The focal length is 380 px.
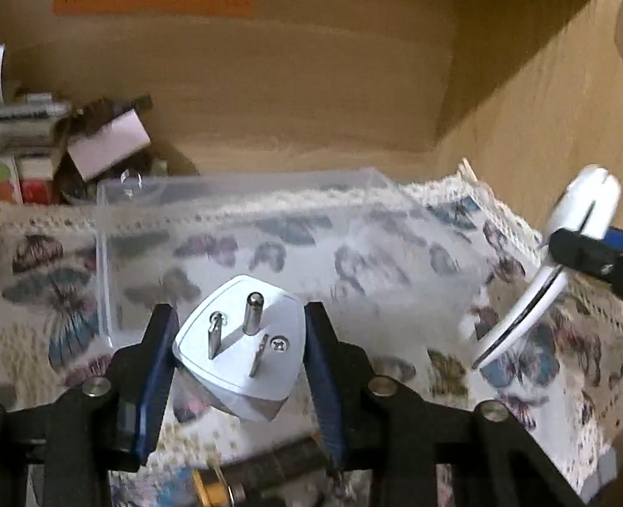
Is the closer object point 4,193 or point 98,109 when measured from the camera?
point 4,193

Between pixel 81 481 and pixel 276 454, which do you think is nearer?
pixel 81 481

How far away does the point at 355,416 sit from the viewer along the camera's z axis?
0.247ft

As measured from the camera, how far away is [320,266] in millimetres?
346

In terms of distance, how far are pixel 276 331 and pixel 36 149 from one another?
0.25 metres

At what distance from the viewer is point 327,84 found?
43.0 cm

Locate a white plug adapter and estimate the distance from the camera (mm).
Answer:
[238, 354], 101 mm

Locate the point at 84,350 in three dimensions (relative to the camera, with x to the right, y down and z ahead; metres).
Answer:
(-0.143, 0.067, 0.209)

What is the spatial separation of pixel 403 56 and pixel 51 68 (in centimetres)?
42.6

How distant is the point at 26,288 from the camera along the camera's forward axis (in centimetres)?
22.4

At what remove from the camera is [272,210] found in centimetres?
39.9

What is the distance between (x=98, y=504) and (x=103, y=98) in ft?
1.25

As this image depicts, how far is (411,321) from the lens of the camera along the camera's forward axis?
25.9 cm

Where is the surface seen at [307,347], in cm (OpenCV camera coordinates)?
(-0.1, 2.7, 10.9)

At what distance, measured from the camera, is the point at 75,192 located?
0.928ft

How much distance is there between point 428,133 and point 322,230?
28.0cm

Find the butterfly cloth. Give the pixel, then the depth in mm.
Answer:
(427,264), 327 mm

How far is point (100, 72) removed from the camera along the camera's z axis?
302 millimetres
